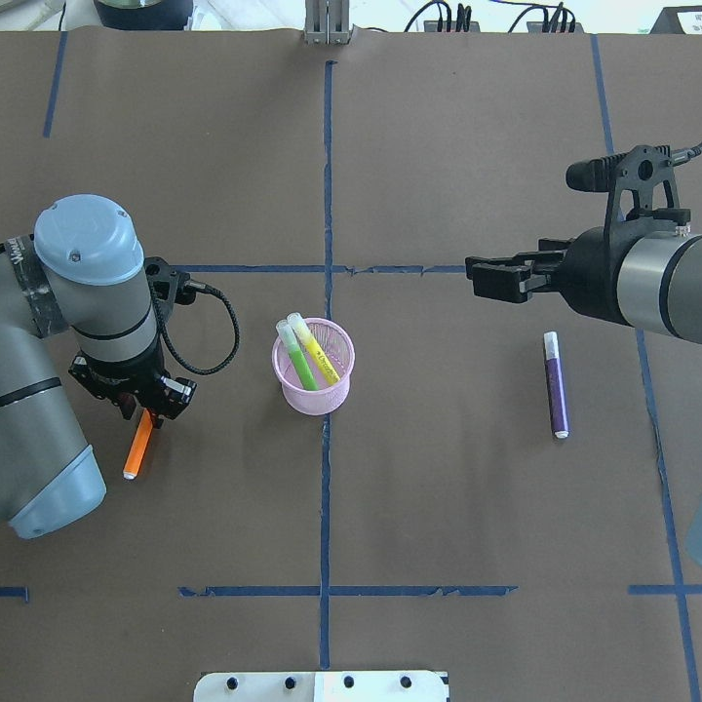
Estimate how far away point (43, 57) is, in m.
1.019
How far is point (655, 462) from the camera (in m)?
0.815
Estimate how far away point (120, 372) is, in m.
0.659
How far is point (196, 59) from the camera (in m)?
1.022
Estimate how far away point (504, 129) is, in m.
0.980
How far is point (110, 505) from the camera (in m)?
0.788
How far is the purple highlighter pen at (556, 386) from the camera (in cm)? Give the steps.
Real size ≈ 13.5 cm
Edges: (550, 333), (562, 439)
Size in the image = √((562 - 550)² + (439 - 333)²) = 107 px
Focal length ≈ 680 px
Distance = focal length × real size / size in the image = 680 × 13.5 / 107 = 85.8 cm
